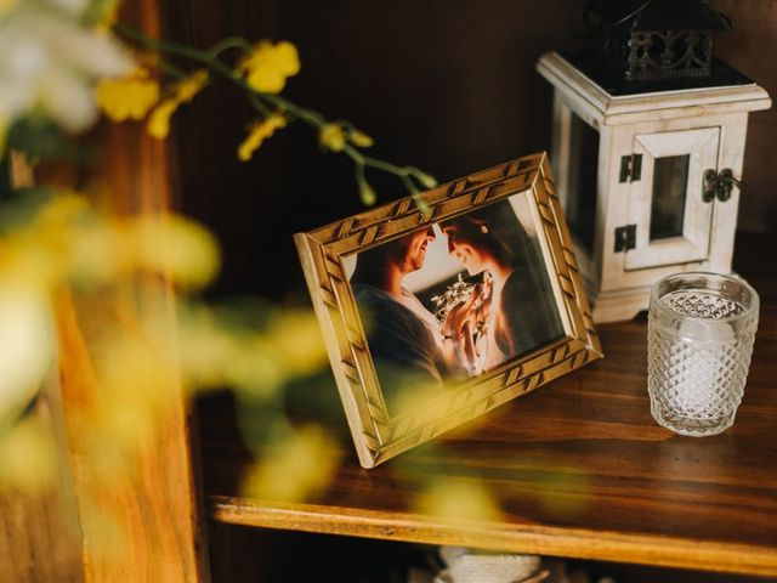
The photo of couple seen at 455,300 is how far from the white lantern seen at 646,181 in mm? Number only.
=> 184
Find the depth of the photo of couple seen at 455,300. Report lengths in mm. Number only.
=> 1066
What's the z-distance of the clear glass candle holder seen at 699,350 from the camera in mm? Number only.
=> 1048
